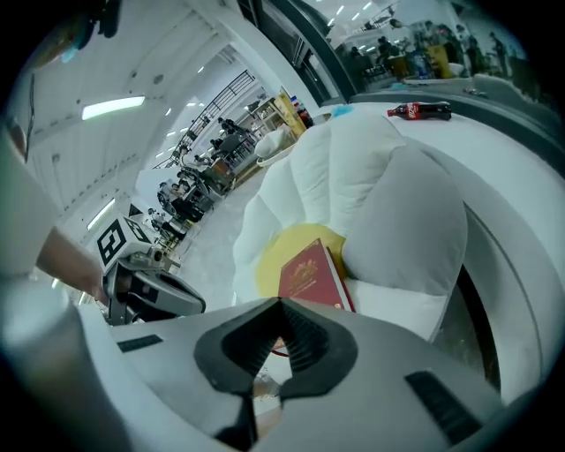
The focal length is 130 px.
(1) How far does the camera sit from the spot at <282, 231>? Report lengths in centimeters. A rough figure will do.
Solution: I'd estimate 66cm.
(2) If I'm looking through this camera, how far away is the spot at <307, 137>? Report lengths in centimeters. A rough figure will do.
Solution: Its depth is about 43cm.
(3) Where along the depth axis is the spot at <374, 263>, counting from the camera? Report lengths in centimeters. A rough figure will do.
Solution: I'd estimate 23cm.
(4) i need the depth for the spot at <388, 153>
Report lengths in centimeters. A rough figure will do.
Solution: 21cm, roughly.
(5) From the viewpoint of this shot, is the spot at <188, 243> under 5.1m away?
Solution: yes
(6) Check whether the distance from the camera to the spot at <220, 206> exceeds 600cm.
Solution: no
